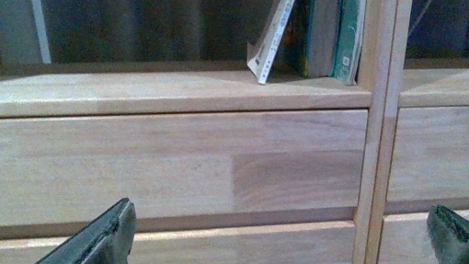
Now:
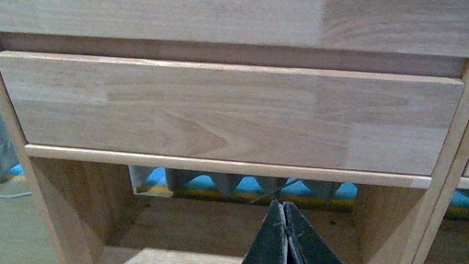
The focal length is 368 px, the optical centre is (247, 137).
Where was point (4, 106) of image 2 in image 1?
out of view
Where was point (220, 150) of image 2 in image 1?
out of view
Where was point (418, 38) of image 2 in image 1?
[312, 196]
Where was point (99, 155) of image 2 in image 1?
out of view
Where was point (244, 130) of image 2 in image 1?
out of view
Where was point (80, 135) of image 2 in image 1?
out of view
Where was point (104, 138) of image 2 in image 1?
out of view
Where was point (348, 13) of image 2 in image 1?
[253, 185]
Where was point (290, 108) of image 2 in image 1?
out of view
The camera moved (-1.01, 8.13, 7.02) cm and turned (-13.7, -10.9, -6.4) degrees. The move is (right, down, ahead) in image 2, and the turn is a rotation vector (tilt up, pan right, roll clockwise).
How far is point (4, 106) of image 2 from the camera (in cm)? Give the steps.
Match in image 1: out of view, so can't triangulate
Depth ≈ 48.3 cm
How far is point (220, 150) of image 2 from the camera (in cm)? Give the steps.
Match in image 1: out of view, so can't triangulate
Depth ≈ 47.8 cm
